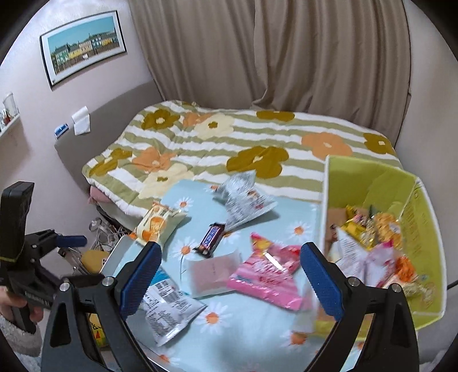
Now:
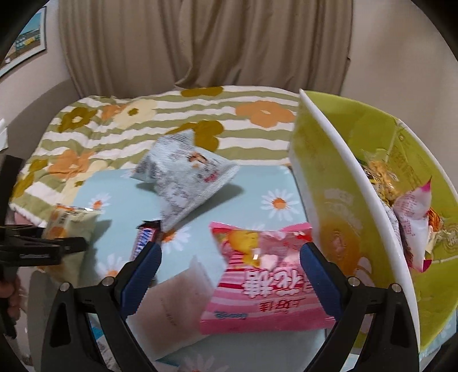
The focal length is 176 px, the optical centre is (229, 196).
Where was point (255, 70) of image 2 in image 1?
[325, 99]
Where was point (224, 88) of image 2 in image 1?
[295, 114]
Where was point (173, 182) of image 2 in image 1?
[236, 205]
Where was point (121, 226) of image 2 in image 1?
[198, 221]
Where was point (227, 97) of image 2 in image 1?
[297, 124]
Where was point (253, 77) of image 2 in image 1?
[323, 105]
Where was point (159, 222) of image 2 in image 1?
[224, 225]
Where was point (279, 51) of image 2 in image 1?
[346, 81]
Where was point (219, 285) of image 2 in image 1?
[243, 262]
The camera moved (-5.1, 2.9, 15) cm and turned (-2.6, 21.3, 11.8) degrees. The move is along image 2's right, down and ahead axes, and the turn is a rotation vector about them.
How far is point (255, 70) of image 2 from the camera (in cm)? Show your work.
In image 1: (325, 99)
Lens distortion: too large to triangulate
Estimated depth ≈ 106.2 cm
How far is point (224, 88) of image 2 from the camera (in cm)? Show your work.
In image 1: (295, 114)
Lens distortion: too large to triangulate
Estimated depth ≈ 101.7 cm
